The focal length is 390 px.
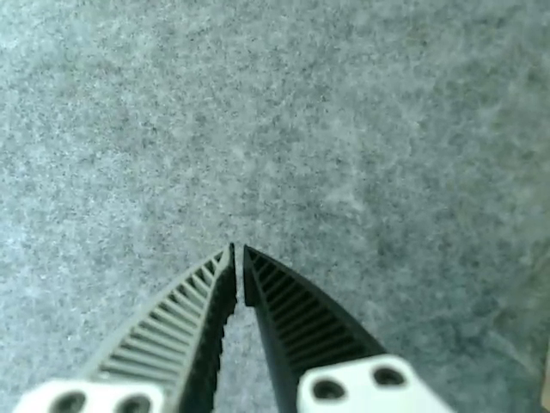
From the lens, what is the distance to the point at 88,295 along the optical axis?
16.9cm

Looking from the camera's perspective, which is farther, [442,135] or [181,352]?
[442,135]

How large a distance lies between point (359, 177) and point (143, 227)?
0.308ft

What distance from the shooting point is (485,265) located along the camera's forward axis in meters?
0.147

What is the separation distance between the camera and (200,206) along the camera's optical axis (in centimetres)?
16.5

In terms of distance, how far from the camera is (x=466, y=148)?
0.152m

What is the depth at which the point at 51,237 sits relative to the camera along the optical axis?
174 millimetres

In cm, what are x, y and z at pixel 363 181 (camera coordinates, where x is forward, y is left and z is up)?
(15.6, -3.6, 1.1)

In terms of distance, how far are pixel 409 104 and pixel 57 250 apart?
163 millimetres

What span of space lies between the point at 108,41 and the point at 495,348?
0.206 meters

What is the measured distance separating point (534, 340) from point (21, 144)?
0.230 metres

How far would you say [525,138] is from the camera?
0.489 ft

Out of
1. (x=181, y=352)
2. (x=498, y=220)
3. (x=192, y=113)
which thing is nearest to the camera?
(x=181, y=352)

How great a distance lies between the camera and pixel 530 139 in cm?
14.9

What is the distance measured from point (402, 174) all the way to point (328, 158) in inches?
1.17

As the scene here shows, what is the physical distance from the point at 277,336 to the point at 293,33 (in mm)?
129

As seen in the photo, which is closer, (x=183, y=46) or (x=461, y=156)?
(x=461, y=156)

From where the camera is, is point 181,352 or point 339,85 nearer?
point 181,352

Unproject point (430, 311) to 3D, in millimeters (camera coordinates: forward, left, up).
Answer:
(148, -60, -39)

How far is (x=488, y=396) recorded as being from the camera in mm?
142

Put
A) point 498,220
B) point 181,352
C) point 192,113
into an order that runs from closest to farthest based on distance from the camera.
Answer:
1. point 181,352
2. point 498,220
3. point 192,113

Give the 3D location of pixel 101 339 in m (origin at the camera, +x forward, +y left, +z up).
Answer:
(0.166, 0.073, -0.056)

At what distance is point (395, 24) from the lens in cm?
16.1
